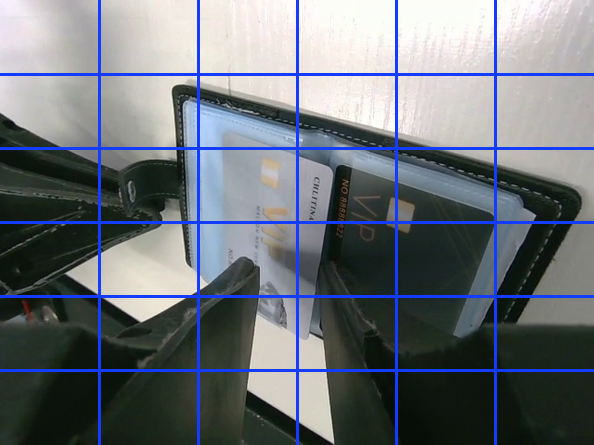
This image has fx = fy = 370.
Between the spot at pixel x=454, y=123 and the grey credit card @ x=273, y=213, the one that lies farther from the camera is the grey credit card @ x=273, y=213.
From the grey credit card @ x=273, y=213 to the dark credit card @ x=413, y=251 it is 5.7 centimeters.
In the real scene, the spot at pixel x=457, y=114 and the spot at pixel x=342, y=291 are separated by 6.7 centimeters, point to point.
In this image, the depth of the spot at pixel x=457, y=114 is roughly 11.4 centimeters.
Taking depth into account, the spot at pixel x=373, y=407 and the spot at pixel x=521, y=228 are 7.8 centimeters apart.
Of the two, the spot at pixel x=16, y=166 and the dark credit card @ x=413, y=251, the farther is the spot at pixel x=16, y=166.
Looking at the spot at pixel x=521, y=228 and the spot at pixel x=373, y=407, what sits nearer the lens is the spot at pixel x=373, y=407.
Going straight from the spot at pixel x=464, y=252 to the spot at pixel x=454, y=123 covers 4.1 centimeters.
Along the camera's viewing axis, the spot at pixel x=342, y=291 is 10.2 centimeters out.
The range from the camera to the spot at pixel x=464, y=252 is 11.6 centimeters.
